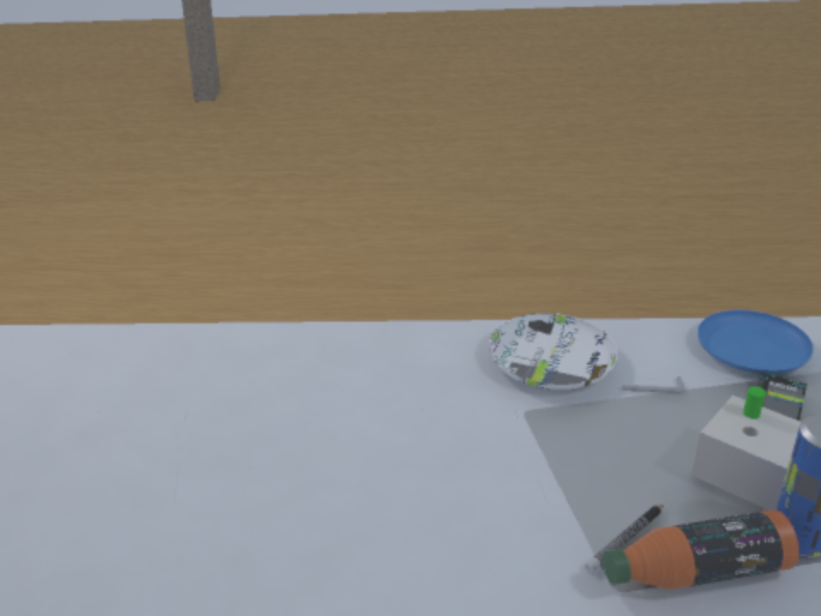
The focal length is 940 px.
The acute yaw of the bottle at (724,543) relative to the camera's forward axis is 77 deg.
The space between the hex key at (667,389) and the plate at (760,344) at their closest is 5 cm.
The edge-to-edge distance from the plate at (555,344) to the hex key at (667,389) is 2 cm.
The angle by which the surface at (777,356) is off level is 0 deg.
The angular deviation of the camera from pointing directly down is 58 deg.
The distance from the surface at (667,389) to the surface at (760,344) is 16 cm.
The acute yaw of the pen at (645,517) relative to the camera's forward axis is 45 deg.
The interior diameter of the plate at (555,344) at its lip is 15 cm.
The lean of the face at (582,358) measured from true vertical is 90 deg.
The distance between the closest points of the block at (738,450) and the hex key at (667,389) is 8 cm.
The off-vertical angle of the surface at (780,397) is 90 deg.
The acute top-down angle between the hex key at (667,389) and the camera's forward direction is 86 deg.
